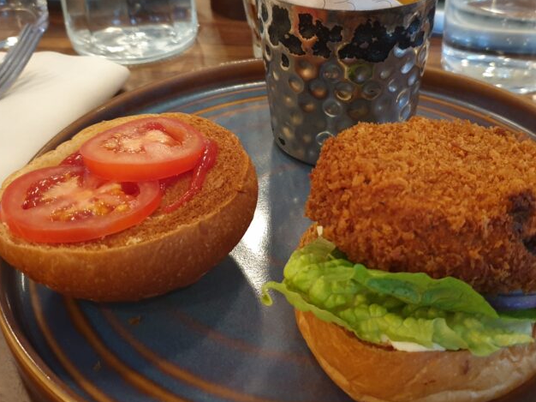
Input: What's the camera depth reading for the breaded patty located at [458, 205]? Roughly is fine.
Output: 305 millimetres
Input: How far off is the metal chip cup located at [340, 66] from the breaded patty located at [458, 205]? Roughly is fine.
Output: 115 millimetres
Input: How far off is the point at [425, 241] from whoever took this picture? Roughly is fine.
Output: 302 millimetres
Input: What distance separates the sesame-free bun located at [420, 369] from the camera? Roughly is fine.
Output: 301 millimetres
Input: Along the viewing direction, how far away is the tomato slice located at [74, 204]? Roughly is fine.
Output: 341 millimetres
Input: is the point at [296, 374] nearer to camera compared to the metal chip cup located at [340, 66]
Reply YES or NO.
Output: YES
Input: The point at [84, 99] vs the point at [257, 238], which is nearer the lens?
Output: the point at [257, 238]
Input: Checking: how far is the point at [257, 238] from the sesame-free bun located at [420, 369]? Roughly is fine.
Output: 107 millimetres
